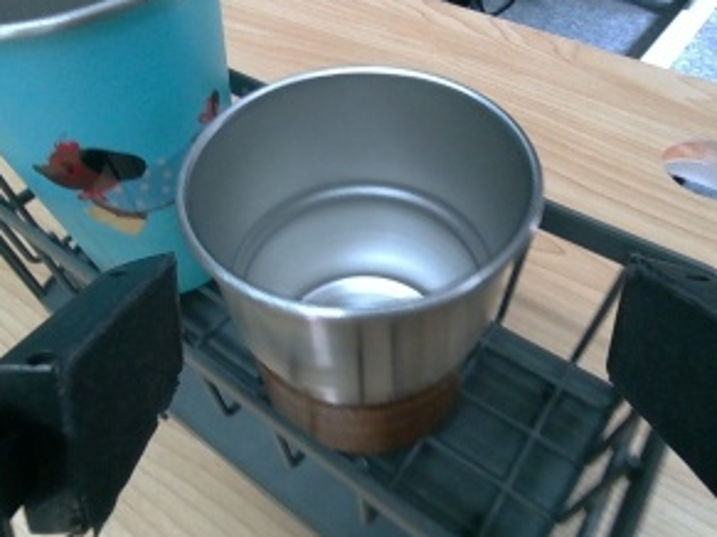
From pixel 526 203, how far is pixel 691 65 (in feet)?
5.207

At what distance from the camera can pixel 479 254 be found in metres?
0.154

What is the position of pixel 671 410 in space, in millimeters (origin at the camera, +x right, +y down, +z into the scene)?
(46, 21, 80)

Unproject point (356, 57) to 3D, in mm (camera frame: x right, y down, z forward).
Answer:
(-2, -149, 377)

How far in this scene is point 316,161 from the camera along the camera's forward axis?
160 mm

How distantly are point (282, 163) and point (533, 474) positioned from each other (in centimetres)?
12.5

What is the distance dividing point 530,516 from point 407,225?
0.098 m

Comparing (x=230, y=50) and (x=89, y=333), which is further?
(x=230, y=50)

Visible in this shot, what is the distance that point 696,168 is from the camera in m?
0.327

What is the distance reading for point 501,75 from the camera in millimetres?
359

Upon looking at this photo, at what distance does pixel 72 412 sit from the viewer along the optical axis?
6.1 cm

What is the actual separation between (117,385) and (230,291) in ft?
0.130

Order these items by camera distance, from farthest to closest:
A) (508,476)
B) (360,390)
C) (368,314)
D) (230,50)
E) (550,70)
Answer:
(230,50) → (550,70) → (508,476) → (360,390) → (368,314)

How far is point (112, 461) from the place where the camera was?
0.070 metres

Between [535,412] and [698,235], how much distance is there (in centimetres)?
15.7

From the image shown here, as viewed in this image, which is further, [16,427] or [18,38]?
[18,38]

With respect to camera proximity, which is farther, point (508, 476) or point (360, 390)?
point (508, 476)

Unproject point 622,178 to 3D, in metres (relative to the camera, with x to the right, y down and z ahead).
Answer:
(0.145, -0.050, 0.299)

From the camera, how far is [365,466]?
7.05 inches

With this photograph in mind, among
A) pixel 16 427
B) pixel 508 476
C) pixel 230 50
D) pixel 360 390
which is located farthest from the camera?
pixel 230 50

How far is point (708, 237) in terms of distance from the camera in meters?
0.271

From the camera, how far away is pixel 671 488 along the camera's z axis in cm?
19.8

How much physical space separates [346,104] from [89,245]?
95 millimetres
